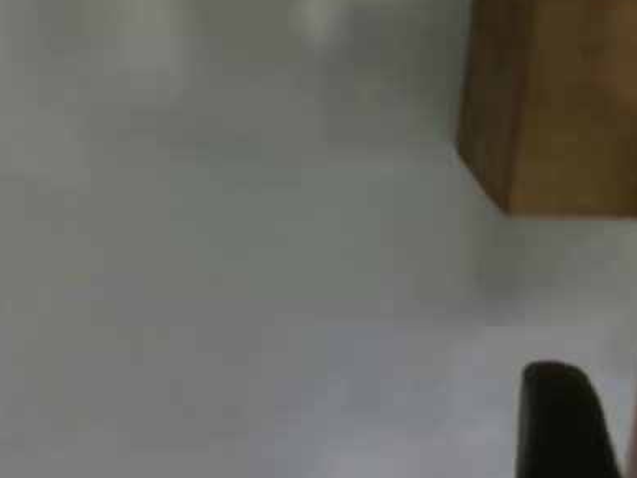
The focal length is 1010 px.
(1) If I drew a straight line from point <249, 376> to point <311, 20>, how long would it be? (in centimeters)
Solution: 6.5
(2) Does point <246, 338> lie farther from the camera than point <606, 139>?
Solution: Yep.
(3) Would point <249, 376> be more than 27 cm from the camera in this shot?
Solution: Nope.
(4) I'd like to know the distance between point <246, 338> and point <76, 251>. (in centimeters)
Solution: 3.3
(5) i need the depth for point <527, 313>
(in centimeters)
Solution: 18.8
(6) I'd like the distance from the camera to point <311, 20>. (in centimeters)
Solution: 16.7
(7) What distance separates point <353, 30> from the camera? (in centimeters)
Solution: 16.8
